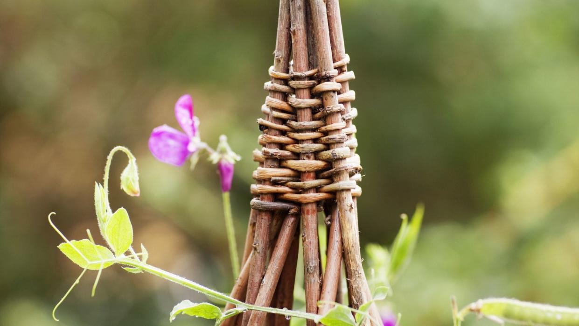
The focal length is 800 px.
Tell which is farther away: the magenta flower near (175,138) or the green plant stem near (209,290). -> magenta flower
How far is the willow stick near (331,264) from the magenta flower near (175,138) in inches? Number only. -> 4.1
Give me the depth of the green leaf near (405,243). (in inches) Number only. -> 16.4
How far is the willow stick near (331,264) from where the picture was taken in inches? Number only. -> 12.7
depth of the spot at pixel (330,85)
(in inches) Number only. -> 12.8
